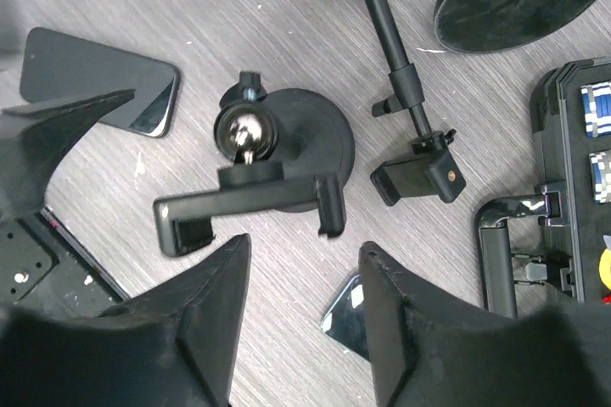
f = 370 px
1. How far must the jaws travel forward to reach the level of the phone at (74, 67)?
about 235 millimeters
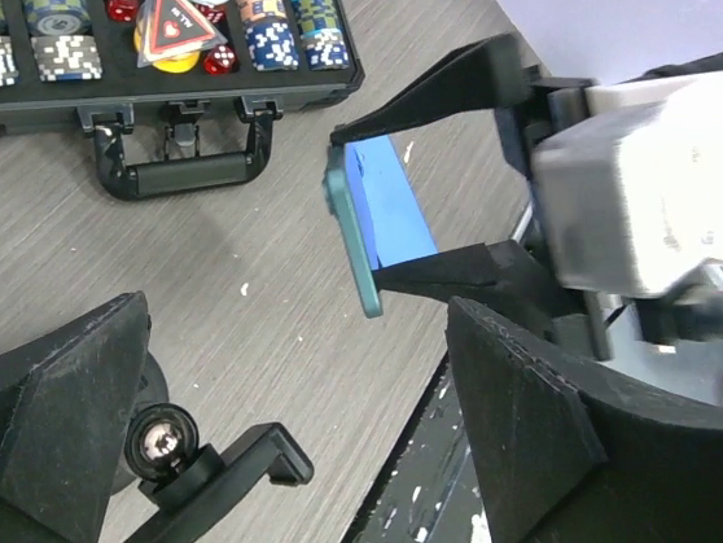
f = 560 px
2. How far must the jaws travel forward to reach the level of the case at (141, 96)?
about 238 millimeters
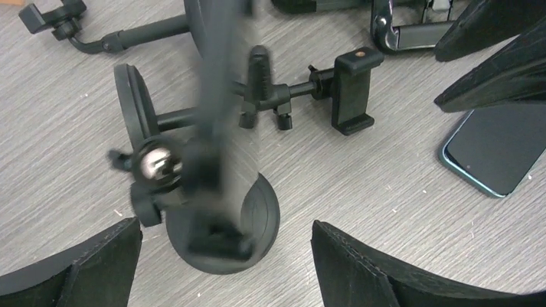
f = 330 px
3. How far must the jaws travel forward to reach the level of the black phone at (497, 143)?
about 146 millimeters
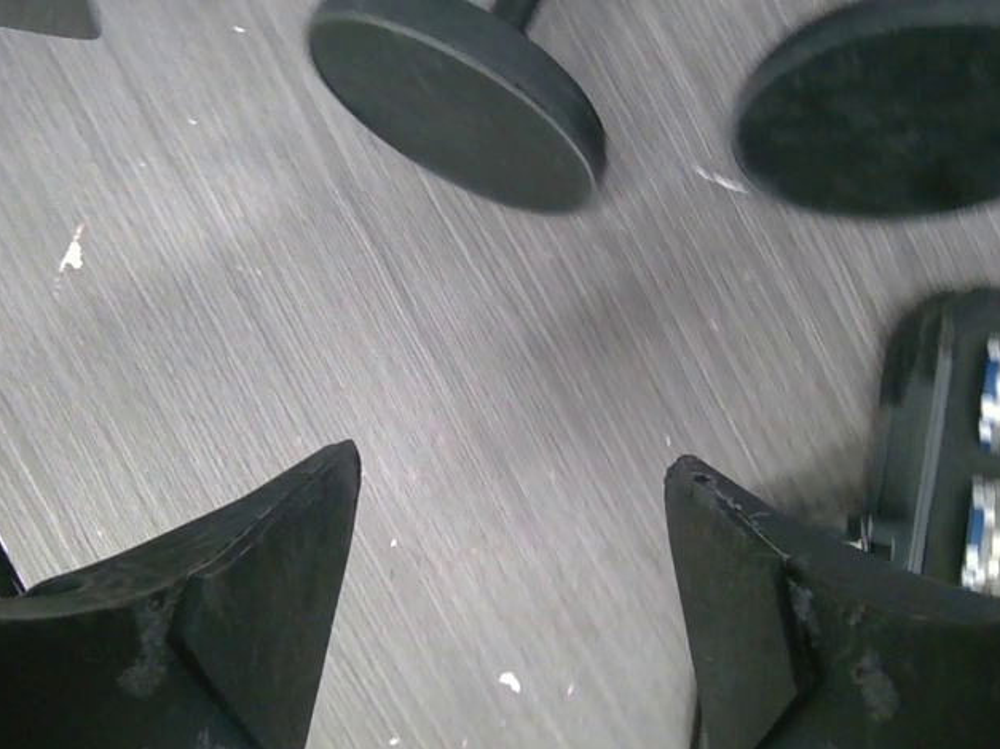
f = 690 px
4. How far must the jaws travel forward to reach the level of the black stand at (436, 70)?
about 122 millimeters
